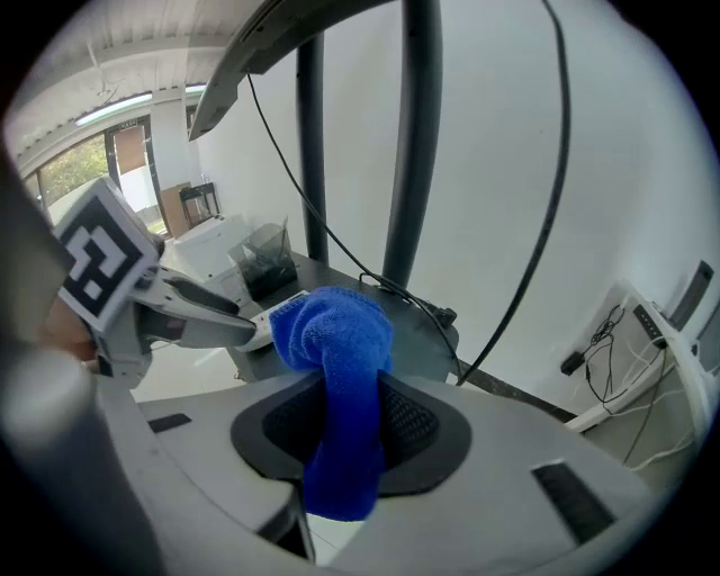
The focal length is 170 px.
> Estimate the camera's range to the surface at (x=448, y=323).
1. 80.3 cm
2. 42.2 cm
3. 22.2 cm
3. 22.2 cm
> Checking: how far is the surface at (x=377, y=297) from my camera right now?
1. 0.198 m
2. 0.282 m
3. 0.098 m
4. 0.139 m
2. 0.282 m
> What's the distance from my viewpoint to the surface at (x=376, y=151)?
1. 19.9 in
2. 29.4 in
1. 19.9 in
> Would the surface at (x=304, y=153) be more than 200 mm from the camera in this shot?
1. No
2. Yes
2. Yes
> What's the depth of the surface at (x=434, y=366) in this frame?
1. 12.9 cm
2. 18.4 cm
2. 18.4 cm
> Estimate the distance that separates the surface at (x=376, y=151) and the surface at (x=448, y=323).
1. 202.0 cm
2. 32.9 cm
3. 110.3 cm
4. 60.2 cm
4. 60.2 cm
